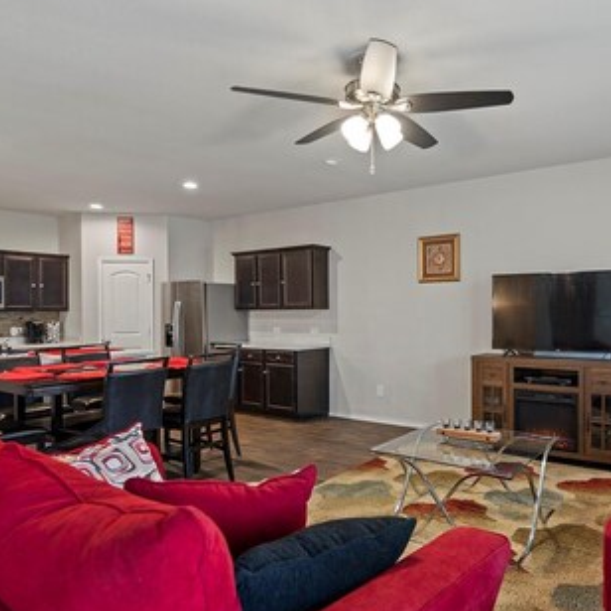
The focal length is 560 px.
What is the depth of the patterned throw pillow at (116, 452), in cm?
170.7
